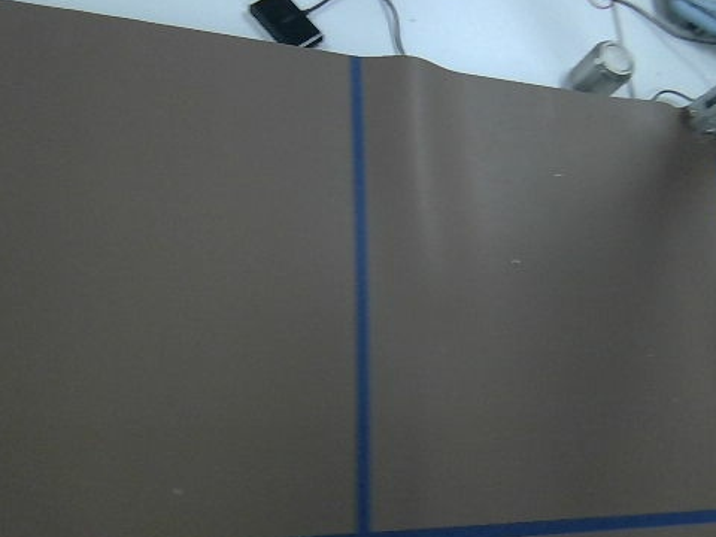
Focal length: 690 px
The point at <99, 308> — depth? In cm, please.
Roughly 47.6 cm.
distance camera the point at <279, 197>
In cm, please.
The point at <279, 197> sits about 54.3 cm away.
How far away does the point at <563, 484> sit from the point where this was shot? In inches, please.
Depth: 21.0 in.
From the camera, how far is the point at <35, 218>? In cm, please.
48.3 cm or so.
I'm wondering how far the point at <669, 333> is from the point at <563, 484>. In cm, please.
Close to 17.8 cm.
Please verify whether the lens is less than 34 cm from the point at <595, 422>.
No
